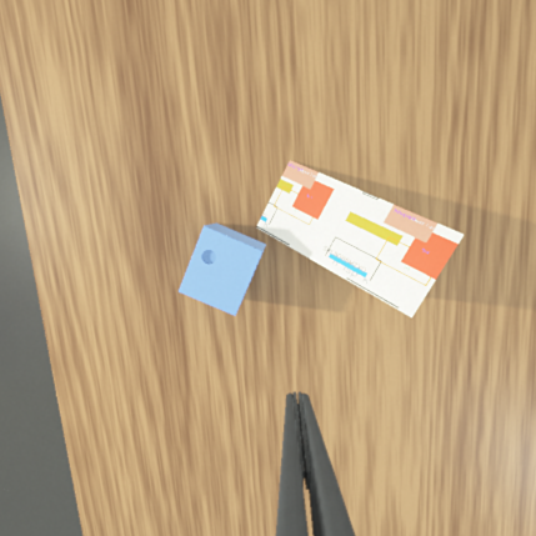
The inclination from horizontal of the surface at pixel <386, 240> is 34°.
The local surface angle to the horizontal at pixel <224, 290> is 0°.
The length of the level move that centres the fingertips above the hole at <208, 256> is 7.4 centimetres.
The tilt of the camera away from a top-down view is 8°.
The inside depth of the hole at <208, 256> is 0.5 centimetres.
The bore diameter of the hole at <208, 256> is 1.3 centimetres.
